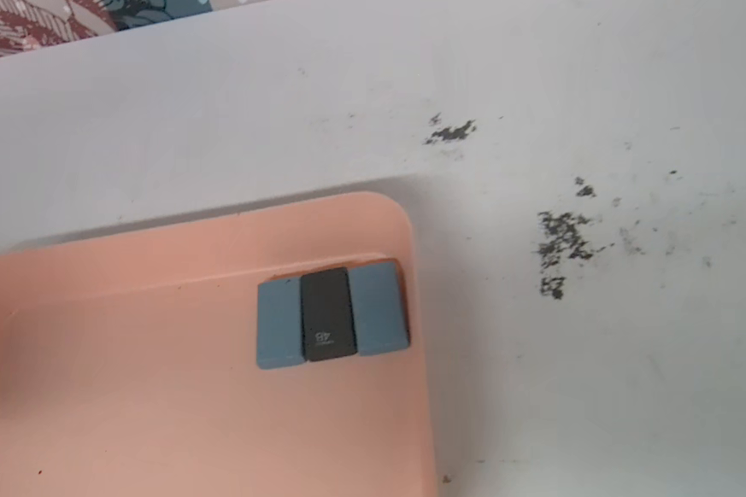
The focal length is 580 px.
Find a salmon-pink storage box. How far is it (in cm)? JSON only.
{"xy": [132, 488], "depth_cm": 29.7}
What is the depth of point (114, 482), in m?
0.300
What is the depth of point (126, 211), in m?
0.377
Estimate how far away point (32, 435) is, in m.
0.324
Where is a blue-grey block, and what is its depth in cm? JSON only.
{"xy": [376, 281], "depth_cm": 29.7}
